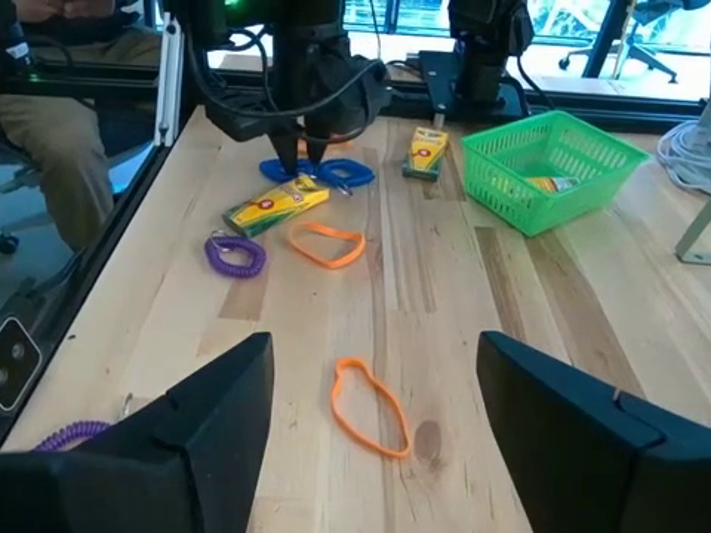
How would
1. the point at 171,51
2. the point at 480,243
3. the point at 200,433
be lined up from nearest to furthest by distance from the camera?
the point at 200,433 < the point at 480,243 < the point at 171,51

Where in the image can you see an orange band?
[371, 407]

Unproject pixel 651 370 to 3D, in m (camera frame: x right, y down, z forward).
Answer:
(0.210, 0.074, 0.347)

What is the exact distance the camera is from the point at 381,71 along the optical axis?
0.430 meters

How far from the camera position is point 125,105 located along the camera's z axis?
2.012 feet

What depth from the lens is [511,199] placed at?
443 mm

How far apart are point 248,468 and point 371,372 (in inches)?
9.76

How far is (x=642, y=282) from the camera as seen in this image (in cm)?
41.6

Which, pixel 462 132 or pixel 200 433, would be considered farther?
pixel 462 132

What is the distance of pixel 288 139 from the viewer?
1.505 ft

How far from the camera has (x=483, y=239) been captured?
1.454ft

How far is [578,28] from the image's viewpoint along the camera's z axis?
3.087 meters

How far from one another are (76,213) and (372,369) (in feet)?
3.380

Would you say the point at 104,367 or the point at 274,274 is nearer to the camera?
the point at 104,367

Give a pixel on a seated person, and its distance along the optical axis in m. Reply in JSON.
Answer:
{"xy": [64, 148], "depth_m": 0.989}

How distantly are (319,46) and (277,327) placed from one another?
0.232 metres

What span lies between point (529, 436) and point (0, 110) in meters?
1.250

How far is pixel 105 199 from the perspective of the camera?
3.628 ft

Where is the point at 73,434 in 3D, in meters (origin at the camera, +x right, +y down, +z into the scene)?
(-0.165, 0.098, 0.273)
